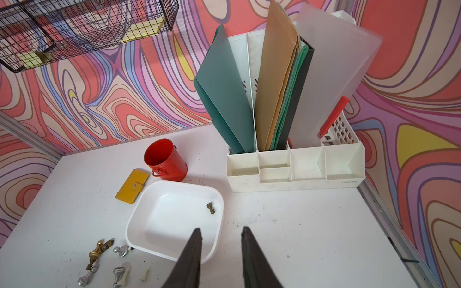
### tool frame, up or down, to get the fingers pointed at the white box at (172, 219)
down

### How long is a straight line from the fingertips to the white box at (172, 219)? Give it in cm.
43.1 centimeters

